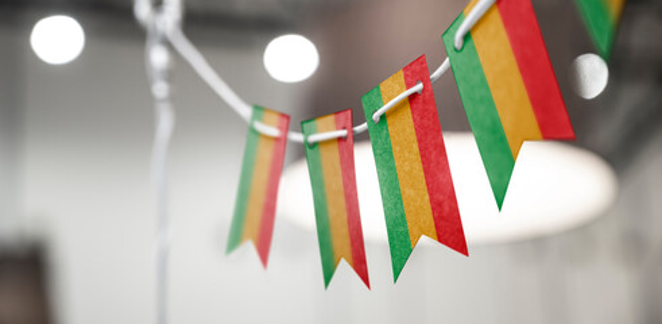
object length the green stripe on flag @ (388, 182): 78 millimetres
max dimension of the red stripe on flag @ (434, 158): 74 millimetres
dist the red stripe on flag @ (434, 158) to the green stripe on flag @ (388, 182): 29 millimetres
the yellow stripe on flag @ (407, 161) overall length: 67 millimetres
